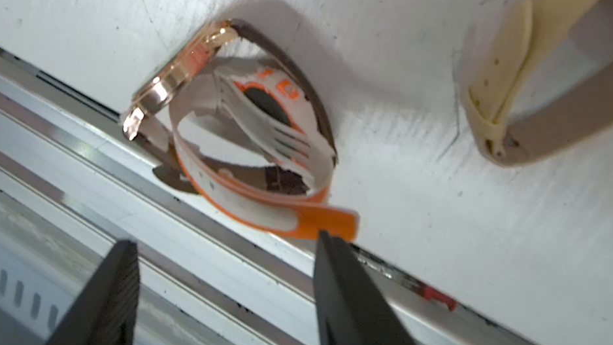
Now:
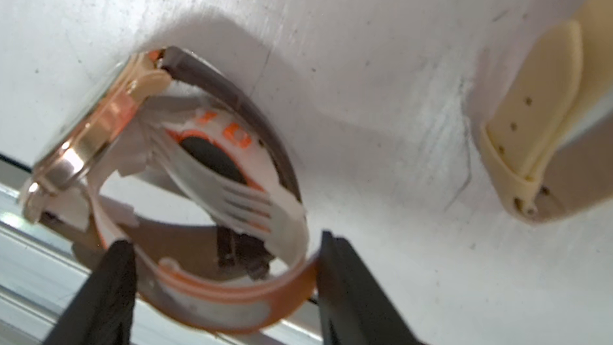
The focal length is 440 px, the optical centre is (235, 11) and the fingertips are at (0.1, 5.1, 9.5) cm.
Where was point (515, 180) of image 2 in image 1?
[486, 124]
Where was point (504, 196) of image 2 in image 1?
[478, 139]
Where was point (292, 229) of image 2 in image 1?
[323, 165]
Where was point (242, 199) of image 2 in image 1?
[288, 140]
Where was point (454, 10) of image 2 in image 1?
out of view
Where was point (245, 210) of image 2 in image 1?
[290, 148]
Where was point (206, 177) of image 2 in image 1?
[261, 119]
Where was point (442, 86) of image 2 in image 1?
[437, 55]
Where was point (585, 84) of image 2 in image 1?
[533, 44]
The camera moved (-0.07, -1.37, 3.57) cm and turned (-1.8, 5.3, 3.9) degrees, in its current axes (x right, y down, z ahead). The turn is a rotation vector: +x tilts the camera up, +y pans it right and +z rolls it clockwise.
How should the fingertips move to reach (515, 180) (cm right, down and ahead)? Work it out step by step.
In image 1: (486, 124)
Lens distortion: small
Without the rotation = (486, 124) rotated by (1.8, -5.3, -3.9) degrees = (439, 89)
Parallax in y = 89 - 180 = -91 px
Pixels from centre = 89 - 11 = 78 px
Depth = (focal length * move down - pixels from centre * move ahead) / parallax = (440 * (-1.37) - 78 * 3.57) / (-91) = (-602.8 - 278.46) / (-91) = -881.26 / (-91) = 9.7 cm
Right of the camera ≈ 6.2 cm
Down from the camera ≈ 3.5 cm
Offset = (right, down, depth) - fingertips = (6.2, 3.5, 9.7) - (0.1, 5.1, 9.5) = (6.1, -1.6, 0.2) cm
Between the fingers? no
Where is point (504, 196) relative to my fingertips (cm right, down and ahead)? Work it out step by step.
In image 1: (478, 139)
Lens distortion: small
Without the rotation = (478, 139) rotated by (1.8, -5.3, -3.9) degrees = (433, 104)
Parallax in y = 104 - 196 = -92 px
Pixels from centre = 104 - 11 = 93 px
Depth = (focal length * move down - pixels from centre * move ahead) / parallax = (440 * (-1.37) - 93 * 3.57) / (-92) = (-602.8 - 332.01) / (-92) = -934.81 / (-92) = 10.2 cm
Right of the camera ≈ 6.3 cm
Down from the camera ≈ 4.0 cm
Offset = (right, down, depth) - fingertips = (6.3, 4.0, 10.2) - (0.1, 5.1, 9.5) = (6.2, -1.1, 0.7) cm
Between the fingers? no
